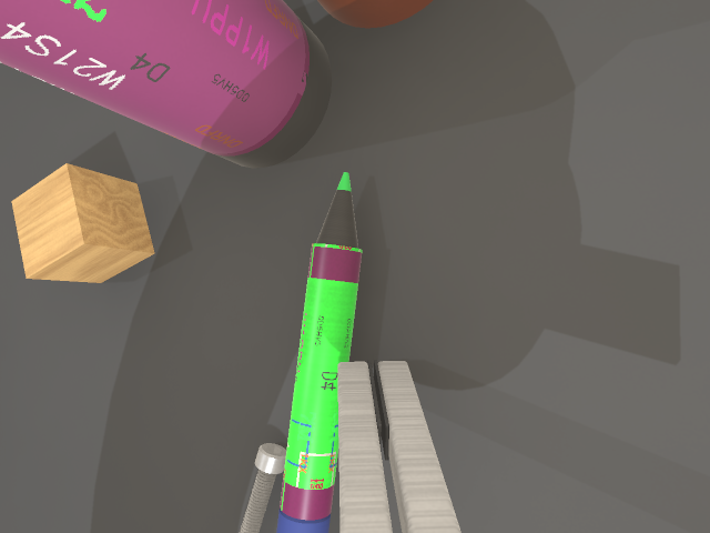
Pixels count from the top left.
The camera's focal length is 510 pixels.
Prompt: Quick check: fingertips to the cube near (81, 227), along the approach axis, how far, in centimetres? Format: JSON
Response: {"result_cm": 3.6}

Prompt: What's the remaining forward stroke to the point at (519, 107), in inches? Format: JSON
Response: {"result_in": 0.6}

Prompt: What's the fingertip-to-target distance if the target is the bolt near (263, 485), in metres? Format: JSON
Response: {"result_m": 0.051}

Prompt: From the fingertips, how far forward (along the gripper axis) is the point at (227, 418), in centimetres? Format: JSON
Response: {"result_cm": 2.3}

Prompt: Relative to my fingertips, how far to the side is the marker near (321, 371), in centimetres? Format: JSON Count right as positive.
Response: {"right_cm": -1.4}

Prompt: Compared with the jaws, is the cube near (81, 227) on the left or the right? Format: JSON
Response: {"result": "left"}

